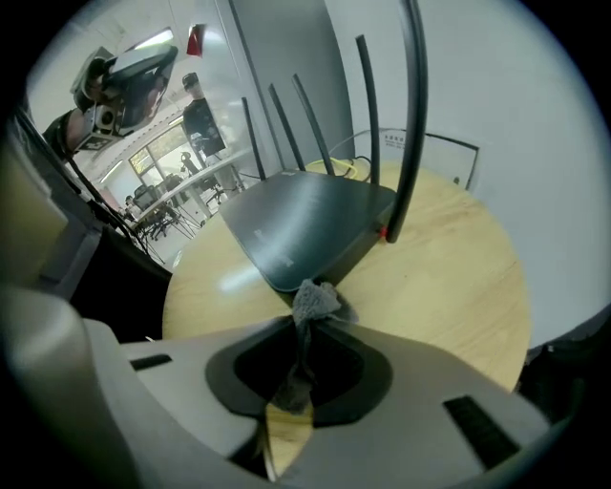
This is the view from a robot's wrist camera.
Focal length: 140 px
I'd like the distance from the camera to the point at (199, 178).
0.82 m.

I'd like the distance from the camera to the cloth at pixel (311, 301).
0.10 m.

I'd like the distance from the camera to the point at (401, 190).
0.10 m.

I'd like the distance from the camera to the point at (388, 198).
0.14 m.

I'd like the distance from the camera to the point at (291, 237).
0.14 m.

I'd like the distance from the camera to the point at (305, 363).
0.09 m.

